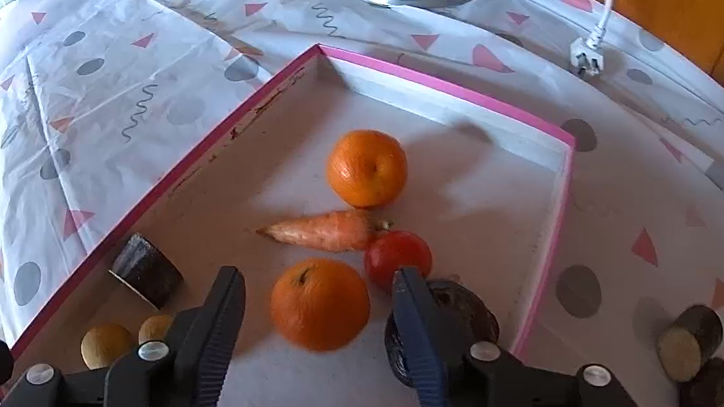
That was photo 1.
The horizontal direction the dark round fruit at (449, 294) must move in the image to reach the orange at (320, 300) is left.
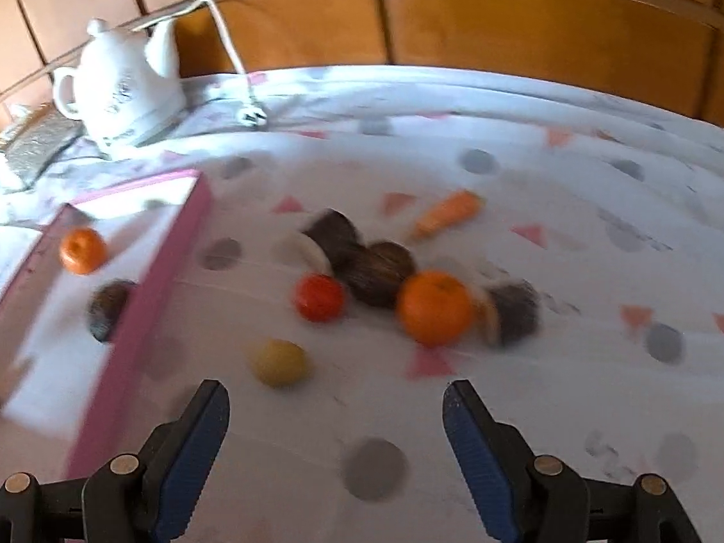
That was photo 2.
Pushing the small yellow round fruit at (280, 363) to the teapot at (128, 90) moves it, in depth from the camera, farther
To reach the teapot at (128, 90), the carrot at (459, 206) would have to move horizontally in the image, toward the left.
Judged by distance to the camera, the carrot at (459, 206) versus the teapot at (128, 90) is closer.
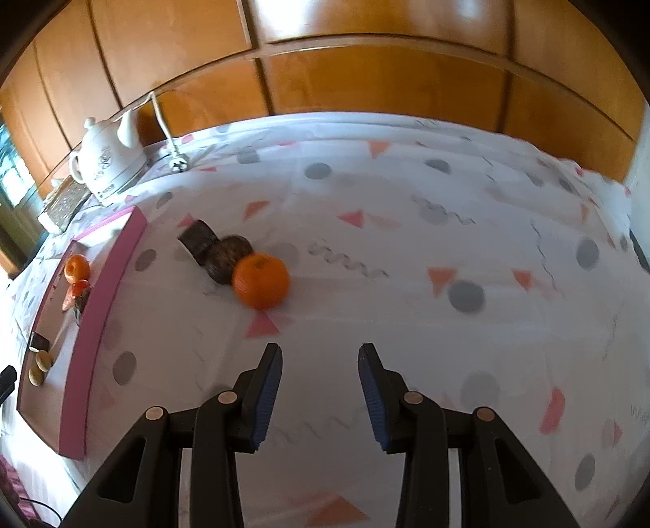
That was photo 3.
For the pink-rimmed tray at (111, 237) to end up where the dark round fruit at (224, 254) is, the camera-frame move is 9.1 inches to the right, 1.8 inches down and 3.3 inches back.
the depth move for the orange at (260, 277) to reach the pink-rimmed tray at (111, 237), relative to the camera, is farther
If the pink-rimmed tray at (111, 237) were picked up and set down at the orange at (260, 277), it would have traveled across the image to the right.
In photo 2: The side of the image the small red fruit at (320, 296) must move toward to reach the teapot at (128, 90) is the left.
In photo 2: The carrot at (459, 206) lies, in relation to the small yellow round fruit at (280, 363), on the right side of it in the image.
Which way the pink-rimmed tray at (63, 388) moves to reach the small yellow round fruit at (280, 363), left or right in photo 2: right.
